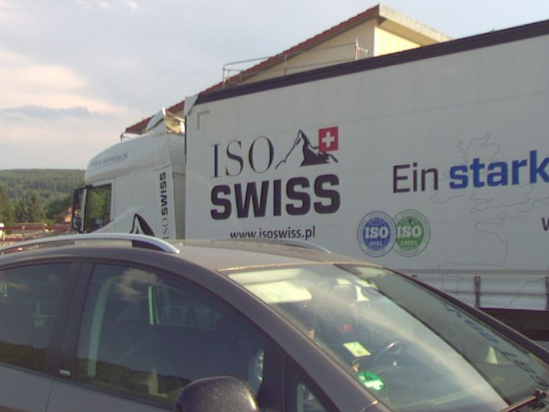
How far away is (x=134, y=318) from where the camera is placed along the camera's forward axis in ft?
11.2

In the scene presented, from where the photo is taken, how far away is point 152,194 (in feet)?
38.6

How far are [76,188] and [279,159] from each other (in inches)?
178

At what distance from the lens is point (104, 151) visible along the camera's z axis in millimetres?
12751

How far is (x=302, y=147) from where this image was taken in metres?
9.98

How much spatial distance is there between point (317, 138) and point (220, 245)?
20.6 feet

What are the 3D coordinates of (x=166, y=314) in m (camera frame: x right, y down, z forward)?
(-0.49, 0.48, 3.20)

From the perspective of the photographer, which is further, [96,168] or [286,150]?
[96,168]

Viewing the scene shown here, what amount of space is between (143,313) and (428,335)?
136 cm

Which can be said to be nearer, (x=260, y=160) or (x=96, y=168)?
(x=260, y=160)

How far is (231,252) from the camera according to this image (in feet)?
10.6

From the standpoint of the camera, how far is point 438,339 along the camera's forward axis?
3149 millimetres

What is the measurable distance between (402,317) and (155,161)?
8.92 meters

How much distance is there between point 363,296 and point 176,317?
0.87 metres

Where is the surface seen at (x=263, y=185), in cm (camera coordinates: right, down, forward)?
(-15, -29, 1027)

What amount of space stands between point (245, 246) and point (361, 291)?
2.29ft

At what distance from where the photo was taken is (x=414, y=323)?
324 cm

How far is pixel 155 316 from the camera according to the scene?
11.5 feet

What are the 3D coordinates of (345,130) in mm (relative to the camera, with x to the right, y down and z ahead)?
(919, -952, 9535)

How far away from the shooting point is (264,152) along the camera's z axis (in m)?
10.4
